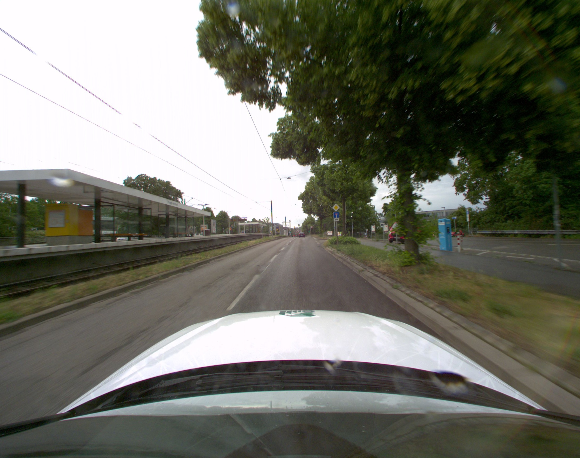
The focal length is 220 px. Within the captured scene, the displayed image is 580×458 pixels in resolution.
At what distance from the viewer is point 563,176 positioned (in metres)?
18.4

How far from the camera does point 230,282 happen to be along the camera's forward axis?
20.9ft

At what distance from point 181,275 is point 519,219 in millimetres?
30886

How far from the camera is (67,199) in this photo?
41.2 ft

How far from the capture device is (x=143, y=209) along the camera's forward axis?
16.4 metres

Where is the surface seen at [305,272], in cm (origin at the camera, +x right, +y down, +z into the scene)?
(39, 154, 762)

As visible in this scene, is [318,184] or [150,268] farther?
[318,184]

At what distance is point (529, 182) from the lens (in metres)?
18.6

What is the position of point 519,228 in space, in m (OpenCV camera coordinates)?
(22.75, 0.08, 21.87)

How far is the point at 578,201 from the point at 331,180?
2107 centimetres

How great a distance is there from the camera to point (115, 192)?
439 inches

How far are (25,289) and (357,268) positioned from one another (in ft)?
33.2

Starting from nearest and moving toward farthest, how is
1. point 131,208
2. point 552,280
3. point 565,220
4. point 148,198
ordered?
point 552,280 < point 148,198 < point 131,208 < point 565,220

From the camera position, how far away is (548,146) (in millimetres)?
5654

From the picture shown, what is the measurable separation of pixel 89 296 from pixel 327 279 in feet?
19.2

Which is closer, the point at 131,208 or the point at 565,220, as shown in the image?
the point at 131,208

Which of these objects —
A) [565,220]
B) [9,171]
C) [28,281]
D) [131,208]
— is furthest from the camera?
[565,220]

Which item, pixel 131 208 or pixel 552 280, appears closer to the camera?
pixel 552 280

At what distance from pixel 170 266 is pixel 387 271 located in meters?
7.77

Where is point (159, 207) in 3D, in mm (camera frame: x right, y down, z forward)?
(-10377, -1531, 16736)

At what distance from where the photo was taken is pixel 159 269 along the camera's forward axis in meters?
7.93

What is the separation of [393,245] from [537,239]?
2057cm

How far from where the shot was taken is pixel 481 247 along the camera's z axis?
15838 millimetres
